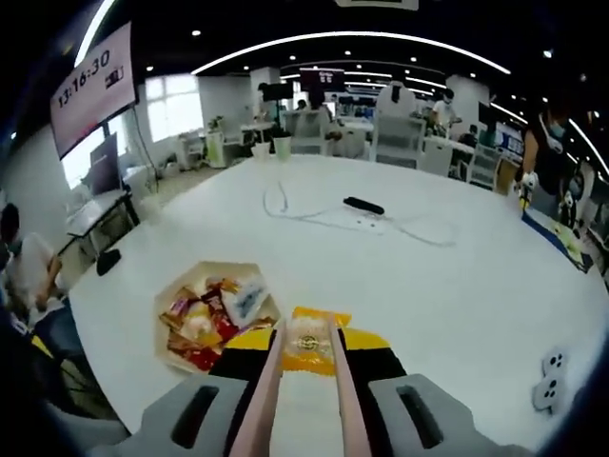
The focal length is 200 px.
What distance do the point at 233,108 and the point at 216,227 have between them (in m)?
6.03

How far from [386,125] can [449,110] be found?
259.7 centimetres

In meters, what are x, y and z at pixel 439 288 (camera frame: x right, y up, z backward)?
(0.234, -0.093, -0.296)

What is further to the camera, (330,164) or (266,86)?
(266,86)

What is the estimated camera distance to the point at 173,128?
11.690 ft

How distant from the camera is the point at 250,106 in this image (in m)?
5.25

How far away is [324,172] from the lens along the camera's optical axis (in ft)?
2.53

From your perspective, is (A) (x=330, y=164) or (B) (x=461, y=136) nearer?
(A) (x=330, y=164)

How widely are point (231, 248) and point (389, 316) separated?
1.084ft

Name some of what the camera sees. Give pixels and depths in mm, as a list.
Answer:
- white tabletop (428,286): 305 mm
- yellow-wrapped snack (309,341): 110 mm
- hexagonal tray (166,319): 237 mm

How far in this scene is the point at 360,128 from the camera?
2.27 meters

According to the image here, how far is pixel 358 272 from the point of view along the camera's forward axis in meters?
0.34

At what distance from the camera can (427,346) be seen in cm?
21.7

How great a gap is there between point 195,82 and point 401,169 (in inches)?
223.17

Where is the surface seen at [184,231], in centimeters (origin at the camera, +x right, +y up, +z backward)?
(-33.3, 1.3, -47.2)

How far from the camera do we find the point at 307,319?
0.12 metres

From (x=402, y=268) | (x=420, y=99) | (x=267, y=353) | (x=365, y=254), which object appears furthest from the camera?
(x=420, y=99)

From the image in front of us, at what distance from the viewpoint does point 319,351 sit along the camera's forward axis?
0.10 m
